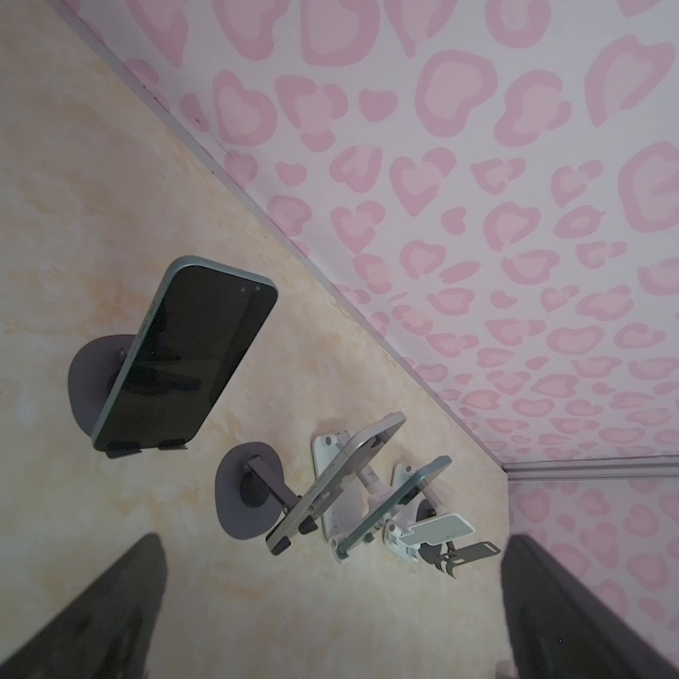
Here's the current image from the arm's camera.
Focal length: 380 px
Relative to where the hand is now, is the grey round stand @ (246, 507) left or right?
Left.
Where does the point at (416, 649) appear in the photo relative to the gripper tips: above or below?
In the photo, the point at (416, 649) is below the gripper tips.
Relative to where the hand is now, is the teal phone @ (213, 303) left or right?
Left.
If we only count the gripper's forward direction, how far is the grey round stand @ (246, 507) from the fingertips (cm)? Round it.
Around 20 cm forward.
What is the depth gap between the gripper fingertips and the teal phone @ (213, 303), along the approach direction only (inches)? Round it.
6 in.
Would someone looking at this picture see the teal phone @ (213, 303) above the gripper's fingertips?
Yes.
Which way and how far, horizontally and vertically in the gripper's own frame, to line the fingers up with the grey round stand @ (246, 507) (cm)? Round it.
The gripper should go 8 cm left and 21 cm down.
